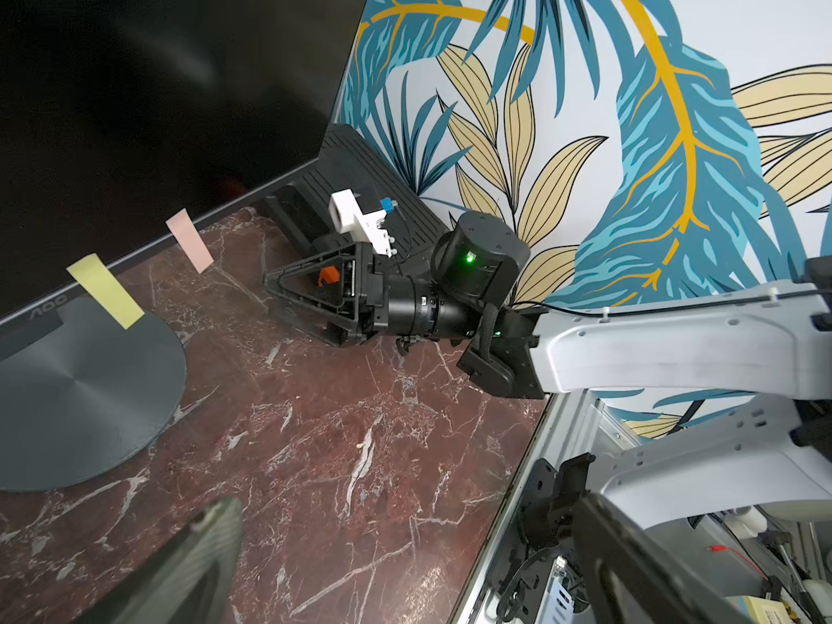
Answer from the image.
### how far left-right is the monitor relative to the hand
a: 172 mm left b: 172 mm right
a

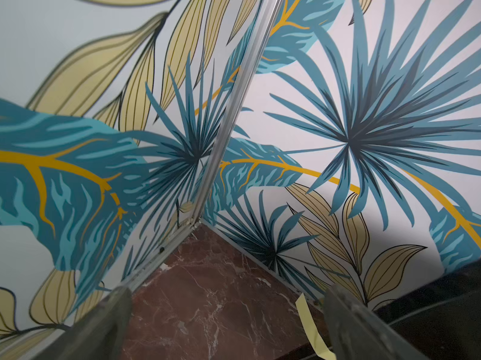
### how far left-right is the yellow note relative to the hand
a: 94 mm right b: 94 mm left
a

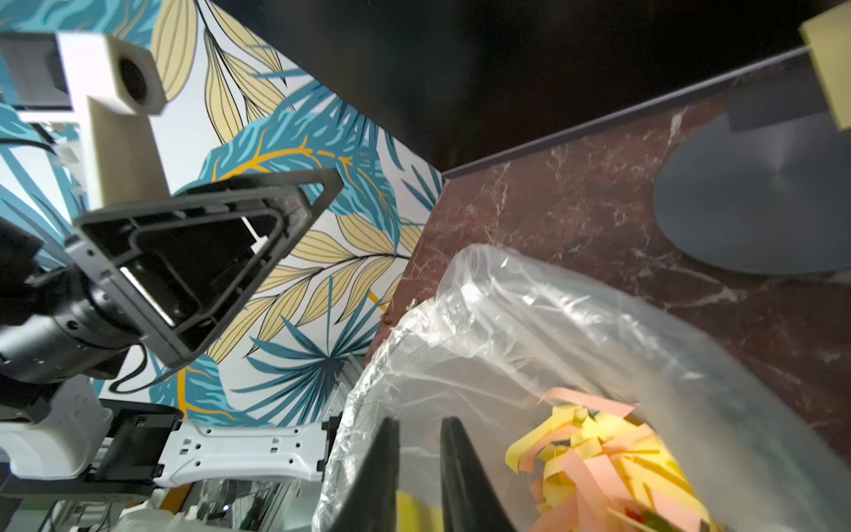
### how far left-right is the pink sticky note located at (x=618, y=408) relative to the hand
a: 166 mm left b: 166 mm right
b

